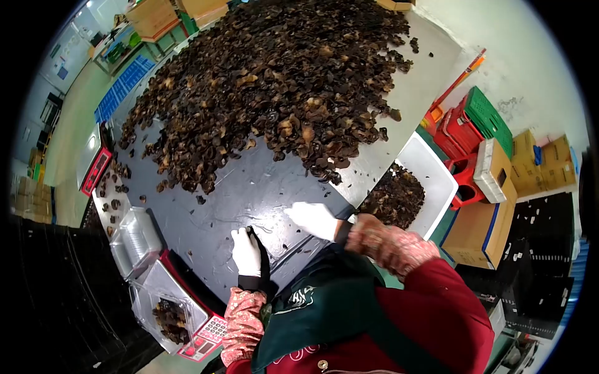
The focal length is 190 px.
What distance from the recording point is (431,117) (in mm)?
1347

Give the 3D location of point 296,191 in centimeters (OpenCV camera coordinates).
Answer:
(-1.7, -1.0, 53.8)

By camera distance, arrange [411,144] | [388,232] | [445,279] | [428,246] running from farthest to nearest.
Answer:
1. [411,144]
2. [388,232]
3. [428,246]
4. [445,279]

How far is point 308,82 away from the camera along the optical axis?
20.69 inches

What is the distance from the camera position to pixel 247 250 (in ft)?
1.457

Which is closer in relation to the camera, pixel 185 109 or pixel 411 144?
pixel 185 109

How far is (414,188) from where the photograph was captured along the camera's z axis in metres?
0.975

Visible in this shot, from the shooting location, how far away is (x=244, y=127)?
531mm

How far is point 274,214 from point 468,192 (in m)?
2.709

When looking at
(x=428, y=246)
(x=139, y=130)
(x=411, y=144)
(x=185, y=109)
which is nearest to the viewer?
(x=428, y=246)

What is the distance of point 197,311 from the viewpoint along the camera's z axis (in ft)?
1.258

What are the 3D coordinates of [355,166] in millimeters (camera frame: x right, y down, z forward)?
(159, -87, 555)

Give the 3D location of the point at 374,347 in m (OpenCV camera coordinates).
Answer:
(0.083, 0.178, 0.158)

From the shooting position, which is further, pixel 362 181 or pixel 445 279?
pixel 362 181

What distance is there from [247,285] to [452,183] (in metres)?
1.016

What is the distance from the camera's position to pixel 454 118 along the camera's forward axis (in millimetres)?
1121

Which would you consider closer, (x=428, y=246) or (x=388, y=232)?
(x=428, y=246)

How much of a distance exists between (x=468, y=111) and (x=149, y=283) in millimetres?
2006

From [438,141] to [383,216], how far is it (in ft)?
3.525

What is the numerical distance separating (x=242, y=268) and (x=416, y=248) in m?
0.401

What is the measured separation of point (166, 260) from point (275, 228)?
35.4 cm

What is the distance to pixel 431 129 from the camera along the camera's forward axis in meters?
1.383

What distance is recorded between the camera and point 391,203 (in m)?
0.941
